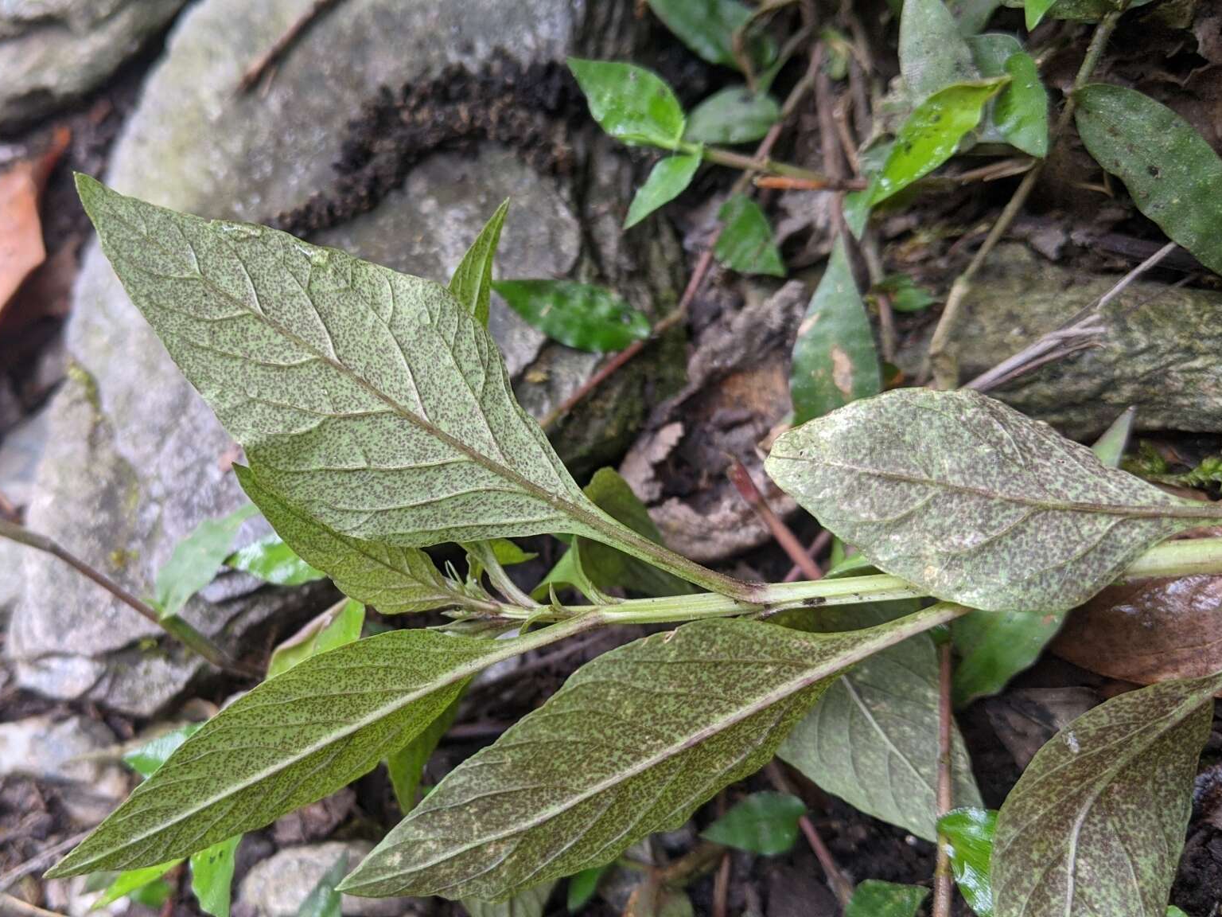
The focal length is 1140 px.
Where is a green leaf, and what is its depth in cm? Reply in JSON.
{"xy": [352, 385], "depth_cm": 12.1}
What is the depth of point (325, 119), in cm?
20.8
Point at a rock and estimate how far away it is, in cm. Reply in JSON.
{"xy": [302, 879], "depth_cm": 16.7}
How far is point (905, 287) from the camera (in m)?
0.17
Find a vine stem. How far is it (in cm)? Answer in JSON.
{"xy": [1000, 227], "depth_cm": 15.9}
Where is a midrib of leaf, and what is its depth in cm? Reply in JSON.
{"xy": [737, 715], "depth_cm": 12.0}
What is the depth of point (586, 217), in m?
0.19
